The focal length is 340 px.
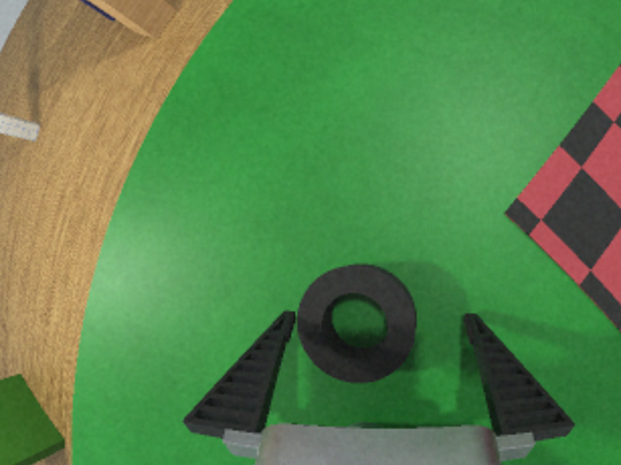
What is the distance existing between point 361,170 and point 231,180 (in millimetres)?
79

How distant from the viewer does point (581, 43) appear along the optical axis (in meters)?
0.14

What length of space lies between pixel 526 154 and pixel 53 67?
7.975 ft

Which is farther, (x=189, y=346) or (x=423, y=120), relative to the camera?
(x=189, y=346)

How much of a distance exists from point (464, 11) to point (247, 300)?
0.22 meters

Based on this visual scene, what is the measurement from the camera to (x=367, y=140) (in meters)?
0.18

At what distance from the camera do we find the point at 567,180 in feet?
0.45

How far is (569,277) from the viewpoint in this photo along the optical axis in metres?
0.14

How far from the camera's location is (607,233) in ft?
0.42

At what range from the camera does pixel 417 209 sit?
165mm

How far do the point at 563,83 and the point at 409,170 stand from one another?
0.348 ft

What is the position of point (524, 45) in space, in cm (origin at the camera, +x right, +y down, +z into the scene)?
(11.6, -11.3, 14.9)

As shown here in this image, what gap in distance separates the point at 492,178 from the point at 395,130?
5.7 cm

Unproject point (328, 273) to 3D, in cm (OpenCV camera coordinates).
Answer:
(0.8, 1.9, 15.9)

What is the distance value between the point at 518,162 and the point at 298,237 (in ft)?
0.41

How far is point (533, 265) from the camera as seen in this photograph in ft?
0.47

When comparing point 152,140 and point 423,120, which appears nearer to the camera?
point 423,120

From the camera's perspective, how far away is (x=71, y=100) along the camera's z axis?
139.2 centimetres

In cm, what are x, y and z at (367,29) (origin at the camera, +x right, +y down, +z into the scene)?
(2.8, -12.4, 18.0)

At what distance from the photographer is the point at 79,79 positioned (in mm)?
1386
